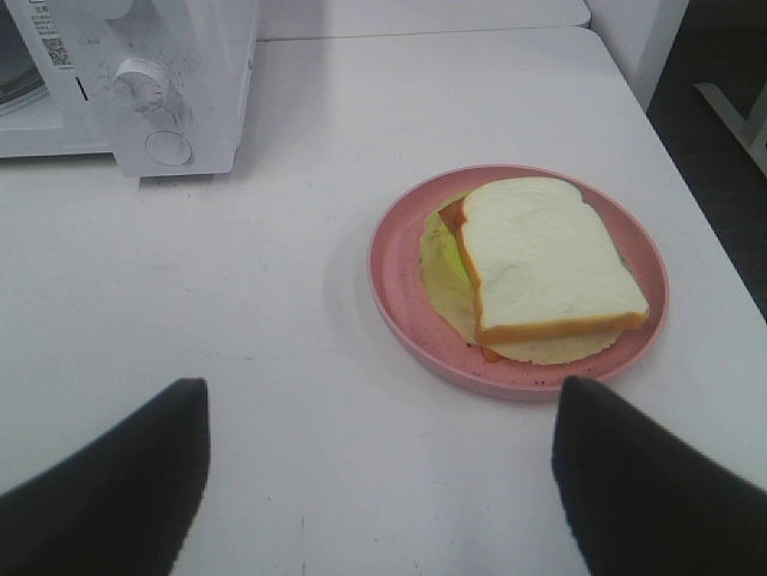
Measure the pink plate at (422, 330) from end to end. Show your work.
Physical size: about 20.7 cm
Endpoints: (370, 282), (666, 282)
Apparent size = 666 - 370 = 296 px
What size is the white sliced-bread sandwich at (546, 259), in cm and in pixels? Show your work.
Physical size: about 10.4 cm
Endpoints: (471, 282), (611, 241)
Apparent size = sqrt((611 - 471)^2 + (282 - 241)^2) = 146 px
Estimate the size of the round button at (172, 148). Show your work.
Physical size: about 3.6 cm
Endpoints: (145, 148), (191, 148)
Apparent size = 191 - 145 = 46 px
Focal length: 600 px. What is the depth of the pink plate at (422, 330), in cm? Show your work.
Depth = focal length * physical size / apparent size = 600 * 20.7 / 296 = 42.0 cm
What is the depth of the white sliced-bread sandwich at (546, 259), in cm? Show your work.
Depth = focal length * physical size / apparent size = 600 * 10.4 / 146 = 42.7 cm
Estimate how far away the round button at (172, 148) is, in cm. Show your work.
Depth = focal length * physical size / apparent size = 600 * 3.6 / 46 = 47.0 cm
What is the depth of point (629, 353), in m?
0.393
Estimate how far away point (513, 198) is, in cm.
44.6
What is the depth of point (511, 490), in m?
0.358
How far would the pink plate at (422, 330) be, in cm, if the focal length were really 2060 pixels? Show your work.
Depth = focal length * physical size / apparent size = 2060 * 20.7 / 296 = 144.1 cm
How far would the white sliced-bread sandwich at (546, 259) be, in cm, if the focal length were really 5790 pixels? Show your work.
Depth = focal length * physical size / apparent size = 5790 * 10.4 / 146 = 412.4 cm
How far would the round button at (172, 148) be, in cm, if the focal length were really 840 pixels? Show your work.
Depth = focal length * physical size / apparent size = 840 * 3.6 / 46 = 65.7 cm
